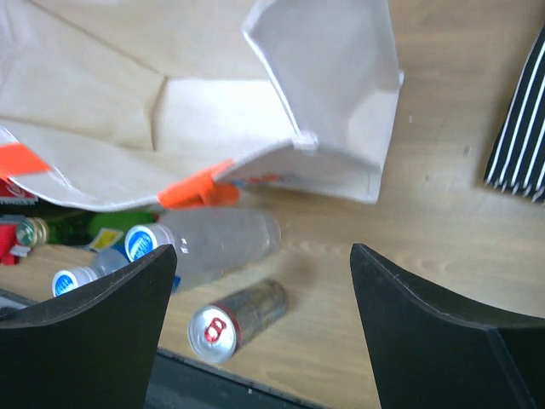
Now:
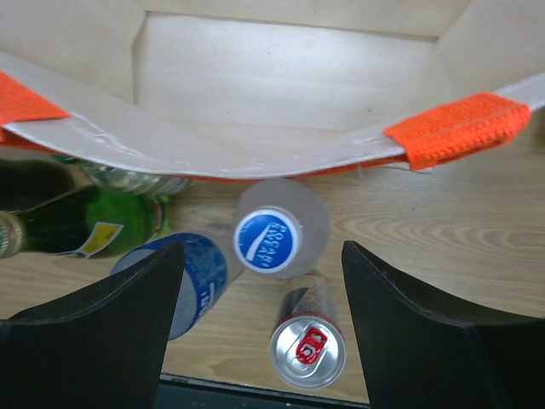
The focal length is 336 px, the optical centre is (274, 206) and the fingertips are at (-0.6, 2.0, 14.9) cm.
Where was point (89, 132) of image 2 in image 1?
[60, 179]
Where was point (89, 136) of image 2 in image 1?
[59, 182]
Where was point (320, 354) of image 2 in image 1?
[220, 337]
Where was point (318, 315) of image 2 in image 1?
[223, 308]
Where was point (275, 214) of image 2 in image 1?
[146, 231]
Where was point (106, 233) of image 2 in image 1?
[109, 237]
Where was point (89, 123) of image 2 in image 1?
[59, 172]
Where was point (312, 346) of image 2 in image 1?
[216, 330]
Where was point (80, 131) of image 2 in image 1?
[55, 178]
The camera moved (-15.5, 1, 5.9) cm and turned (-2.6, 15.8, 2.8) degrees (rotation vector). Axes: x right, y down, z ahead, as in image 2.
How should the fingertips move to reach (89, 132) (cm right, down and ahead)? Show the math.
In image 1: (60, 179)
Lens distortion: small
Without the rotation = (60, 179) rotated by (2.6, -15.8, -2.8) degrees = (-107, 170)
Disparity in x = -107 - 89 = -196 px
Pixels from centre = -107 - 274 = -381 px
Depth = (focal length * move right - pixels from centre * move ahead) / disparity = (336 * (-15.5) - (-381) * 5.9) / (-196) = (-5208 - (-2247.9)) / (-196) = -2960.1 / (-196) = 15.1 cm
Right of the camera = (x - centre x) * depth / focal length = (89 - 274) * 15.1 / 336 = -8.3 cm
Down from the camera = (y - centre y) * depth / focal length = (132 - 206) * 15.1 / 336 = -3.3 cm
From the fingertips = (right, down, depth) - fingertips = (-8.3, -3.3, 15.1) - (-0.6, 2.0, 14.9) = (-7.7, -5.3, 0.2) cm
Between the fingers? no
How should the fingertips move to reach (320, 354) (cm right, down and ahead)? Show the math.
In image 1: (220, 337)
Lens distortion: small
Without the rotation = (220, 337) rotated by (2.6, -15.8, -2.8) degrees = (127, 335)
Disparity in x = 127 - 320 = -193 px
Pixels from centre = 127 - 274 = -147 px
Depth = (focal length * move right - pixels from centre * move ahead) / disparity = (336 * (-15.5) - (-147) * 5.9) / (-193) = (-5208 - (-867.3)) / (-193) = -4340.7 / (-193) = 22.5 cm
Right of the camera = (x - centre x) * depth / focal length = (320 - 274) * 22.5 / 336 = 3.1 cm
Down from the camera = (y - centre y) * depth / focal length = (354 - 206) * 22.5 / 336 = 9.9 cm
From the fingertips = (right, down, depth) - fingertips = (3.1, 9.9, 22.5) - (-0.6, 2.0, 14.9) = (3.7, 7.9, 7.6) cm
Between the fingers? no
